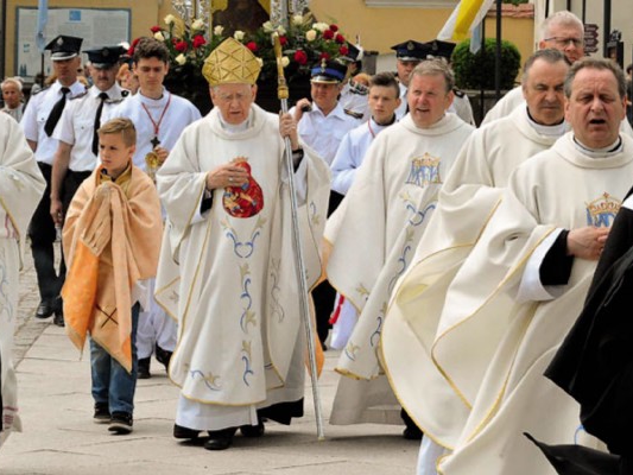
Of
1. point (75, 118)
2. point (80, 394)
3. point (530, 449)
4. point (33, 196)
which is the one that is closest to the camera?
point (530, 449)

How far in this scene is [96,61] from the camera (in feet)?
85.7

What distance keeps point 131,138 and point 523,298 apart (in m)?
6.56

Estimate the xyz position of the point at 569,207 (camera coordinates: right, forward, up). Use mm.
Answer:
(912, 12957, 109)

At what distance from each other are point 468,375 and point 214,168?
4922mm

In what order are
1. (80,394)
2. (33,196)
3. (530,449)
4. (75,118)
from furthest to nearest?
(75,118) > (80,394) > (33,196) > (530,449)

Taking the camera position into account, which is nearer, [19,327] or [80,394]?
[80,394]

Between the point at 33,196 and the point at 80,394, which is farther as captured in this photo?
the point at 80,394

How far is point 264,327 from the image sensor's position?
1865 centimetres

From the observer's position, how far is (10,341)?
55.8 ft

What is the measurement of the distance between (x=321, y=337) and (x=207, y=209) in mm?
7632

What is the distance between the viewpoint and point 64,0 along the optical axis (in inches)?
2835

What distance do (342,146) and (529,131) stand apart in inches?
357

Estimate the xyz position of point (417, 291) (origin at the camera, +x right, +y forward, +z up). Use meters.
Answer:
(0.41, 14.49, -0.22)

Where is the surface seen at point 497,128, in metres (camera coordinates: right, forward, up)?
(0.72, 14.43, 0.44)

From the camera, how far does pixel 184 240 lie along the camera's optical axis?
728 inches

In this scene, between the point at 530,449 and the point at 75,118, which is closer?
the point at 530,449

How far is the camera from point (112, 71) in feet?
86.5

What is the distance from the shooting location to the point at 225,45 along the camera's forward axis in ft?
60.6

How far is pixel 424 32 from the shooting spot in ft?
238

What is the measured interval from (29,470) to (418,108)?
131 inches

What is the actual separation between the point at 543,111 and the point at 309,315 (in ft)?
15.5

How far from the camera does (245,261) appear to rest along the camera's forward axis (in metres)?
18.3
